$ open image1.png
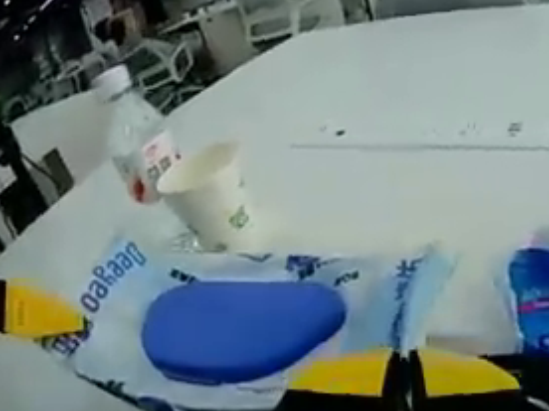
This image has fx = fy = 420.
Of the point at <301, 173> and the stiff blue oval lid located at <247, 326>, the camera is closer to the stiff blue oval lid located at <247, 326>.
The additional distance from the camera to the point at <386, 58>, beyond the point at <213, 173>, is 345 millimetres.
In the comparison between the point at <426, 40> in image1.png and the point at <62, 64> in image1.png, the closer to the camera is the point at <426, 40> in image1.png.
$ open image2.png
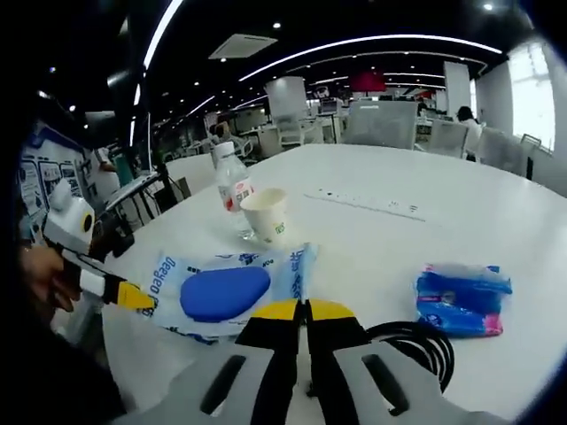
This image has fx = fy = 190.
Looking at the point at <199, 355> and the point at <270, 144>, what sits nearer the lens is the point at <199, 355>.
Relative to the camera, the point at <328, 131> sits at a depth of 3820 millimetres.
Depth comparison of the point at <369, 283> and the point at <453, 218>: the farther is the point at <453, 218>.
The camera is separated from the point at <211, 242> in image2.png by 361 millimetres.
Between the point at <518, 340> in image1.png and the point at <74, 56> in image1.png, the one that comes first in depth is the point at <518, 340> in image1.png.
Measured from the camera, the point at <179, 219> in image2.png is 497 millimetres away.
